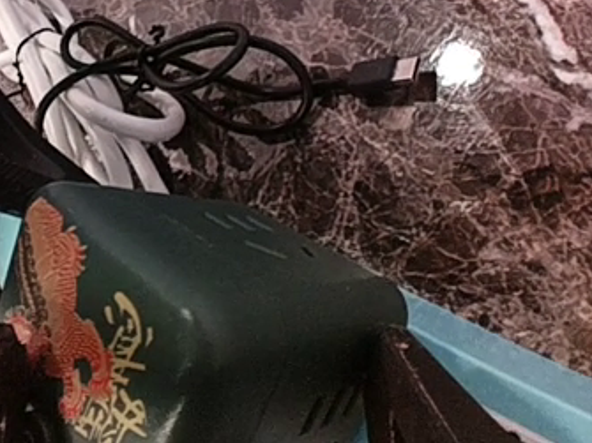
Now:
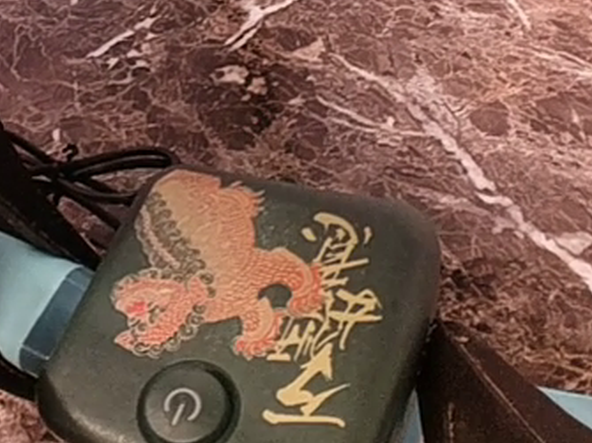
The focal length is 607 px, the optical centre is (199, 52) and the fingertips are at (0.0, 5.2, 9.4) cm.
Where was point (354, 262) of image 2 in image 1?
[134, 364]
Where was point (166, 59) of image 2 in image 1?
out of view
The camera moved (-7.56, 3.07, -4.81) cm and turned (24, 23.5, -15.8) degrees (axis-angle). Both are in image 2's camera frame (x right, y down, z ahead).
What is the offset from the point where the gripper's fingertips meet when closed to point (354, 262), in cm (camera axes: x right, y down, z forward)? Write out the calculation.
Same point in image 1: (134, 364)
Lens distortion: large, but it has little effect on this depth
Corrected for the turn = (134, 364) rotated by (-24, -23.5, 15.8) degrees = (-462, 851)
Disparity in x = -462 - 354 = -816 px
Pixels from centre = -462 - 199 = -661 px
Depth = (focal length · move right - pixels from centre · move ahead) / disparity = (607 · (-7.56) - (-661) · (-4.81)) / (-816) = (-4588.92 - 3179.41) / (-816) = -7768.33 / (-816) = 9.5 cm
Right of the camera ≈ 2.6 cm
Down from the camera ≈ 3.5 cm
From the fingertips = (right, down, depth) - fingertips = (2.6, 3.5, 9.5) - (0.0, 5.2, 9.4) = (2.6, -1.7, 0.1) cm
If I closed now, would that point be between the fingertips? maybe
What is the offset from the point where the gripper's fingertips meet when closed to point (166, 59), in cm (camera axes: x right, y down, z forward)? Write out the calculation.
Same point in image 1: out of view, so can't triangulate
Depth ≈ 28.4 cm
Right of the camera = (x - centre x) · depth / focal length = (166 - 199) · 28.4 / 607 = -1.5 cm
Down from the camera = (y - centre y) · depth / focal length = (59 - 52) · 28.4 / 607 = 0.3 cm
From the fingertips = (right, down, depth) - fingertips = (-1.5, 0.3, 28.4) - (0.0, 5.2, 9.4) = (-1.5, -4.9, 19.0) cm
If I closed now, would that point be between the fingertips? no
